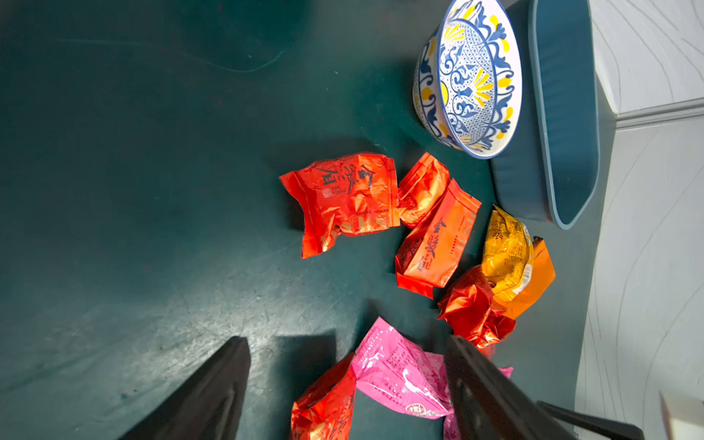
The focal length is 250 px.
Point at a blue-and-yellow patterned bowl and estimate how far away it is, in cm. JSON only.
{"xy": [468, 86], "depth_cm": 24.4}
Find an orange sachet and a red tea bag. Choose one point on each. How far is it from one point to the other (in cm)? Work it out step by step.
Orange sachet: pixel (345, 191), depth ≈ 16.3 cm
Red tea bag: pixel (321, 413), depth ≈ 15.2 cm
Gap across the image ≈ 13.0 cm
Depth gap = 16.3 - 15.2 = 1.1 cm
Distance = √(gap across the image² + depth gap²) = √(13.0² + 1.1²) = 13.0 cm
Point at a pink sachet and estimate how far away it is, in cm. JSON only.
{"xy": [402, 376], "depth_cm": 20.1}
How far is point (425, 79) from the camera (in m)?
0.186
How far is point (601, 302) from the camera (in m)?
0.573
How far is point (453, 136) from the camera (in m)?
0.183
